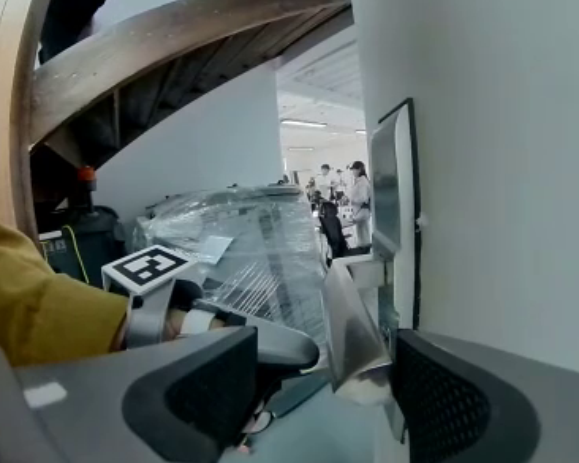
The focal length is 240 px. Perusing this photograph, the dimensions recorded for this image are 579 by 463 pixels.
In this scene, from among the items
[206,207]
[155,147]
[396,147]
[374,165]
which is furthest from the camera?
[155,147]

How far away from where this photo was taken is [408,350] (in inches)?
2.91

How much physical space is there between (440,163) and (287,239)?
88.1 centimetres

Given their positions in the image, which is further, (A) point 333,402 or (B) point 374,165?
(A) point 333,402

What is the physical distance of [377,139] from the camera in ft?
0.592

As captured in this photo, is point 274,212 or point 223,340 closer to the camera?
point 223,340

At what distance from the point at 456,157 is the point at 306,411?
4.459 feet

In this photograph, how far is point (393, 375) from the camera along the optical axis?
0.279ft

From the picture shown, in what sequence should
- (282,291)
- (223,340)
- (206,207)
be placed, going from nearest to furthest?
(223,340)
(206,207)
(282,291)

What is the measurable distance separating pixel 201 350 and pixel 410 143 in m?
0.158

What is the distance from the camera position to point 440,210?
0.122 meters

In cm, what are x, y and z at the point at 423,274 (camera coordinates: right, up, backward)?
(9.4, -3.2, -15.2)

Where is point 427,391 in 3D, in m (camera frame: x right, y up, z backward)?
(0.043, -0.053, -0.062)

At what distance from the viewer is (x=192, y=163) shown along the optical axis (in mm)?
1936

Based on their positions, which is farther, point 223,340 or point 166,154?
point 166,154

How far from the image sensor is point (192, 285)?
206mm

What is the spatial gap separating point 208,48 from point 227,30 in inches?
10.27

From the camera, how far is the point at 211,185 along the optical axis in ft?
6.750

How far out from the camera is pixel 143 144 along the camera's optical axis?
1.679 m

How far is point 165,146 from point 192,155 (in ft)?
0.763

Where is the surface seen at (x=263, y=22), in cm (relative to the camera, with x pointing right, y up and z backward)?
(-14.5, 89.5, -83.1)

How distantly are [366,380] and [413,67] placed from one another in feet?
0.604

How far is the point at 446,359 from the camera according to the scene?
0.189 feet
